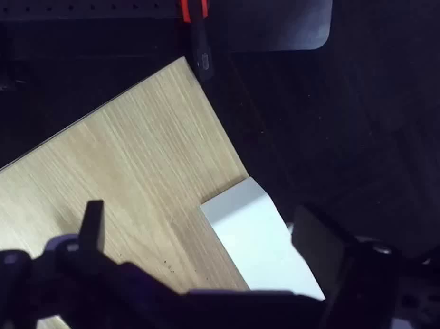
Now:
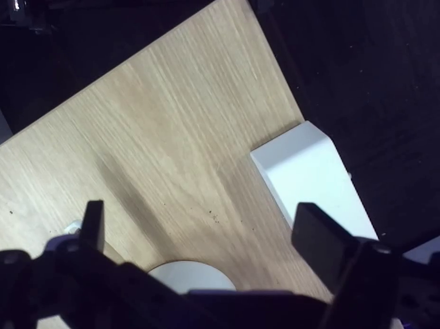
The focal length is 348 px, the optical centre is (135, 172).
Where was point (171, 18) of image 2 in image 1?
[141, 67]
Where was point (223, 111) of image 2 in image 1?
[173, 167]
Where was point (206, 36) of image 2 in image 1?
[155, 100]
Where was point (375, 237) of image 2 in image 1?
[316, 287]
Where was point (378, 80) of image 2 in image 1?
[335, 127]
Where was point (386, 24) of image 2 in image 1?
[338, 77]
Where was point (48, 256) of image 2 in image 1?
on the gripper
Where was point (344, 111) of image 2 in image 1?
[306, 155]
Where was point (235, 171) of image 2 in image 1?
[187, 223]
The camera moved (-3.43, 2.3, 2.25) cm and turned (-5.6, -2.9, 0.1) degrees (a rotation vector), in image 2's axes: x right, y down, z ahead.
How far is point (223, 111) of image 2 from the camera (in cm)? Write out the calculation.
Same point in image 1: (173, 167)
Lens distortion: small
Without the rotation = (173, 167) rotated by (5.6, 2.9, -0.1) degrees = (191, 133)
Parallax in x = 191 − 223 = -32 px
Pixels from centre = 191 − 135 = 56 px
Depth = (focal length × move right − pixels from centre × move ahead) / parallax = (348 × (-3.43) − 56 × 2.25) / (-32) = (-1193.64 − 126) / (-32) = -1319.64 / (-32) = 41.2 cm
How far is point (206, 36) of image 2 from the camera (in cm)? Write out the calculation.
Same point in image 1: (155, 100)
Lens distortion: small
Without the rotation = (155, 100) rotated by (5.6, 2.9, -0.1) degrees = (173, 63)
Parallax in x = 173 − 206 = -33 px
Pixels from centre = 173 − 135 = 38 px
Depth = (focal length × move right − pixels from centre × move ahead) / parallax = (348 × (-3.43) − 38 × 2.25) / (-33) = (-1193.64 − 85.5) / (-33) = -1279.14 / (-33) = 38.8 cm
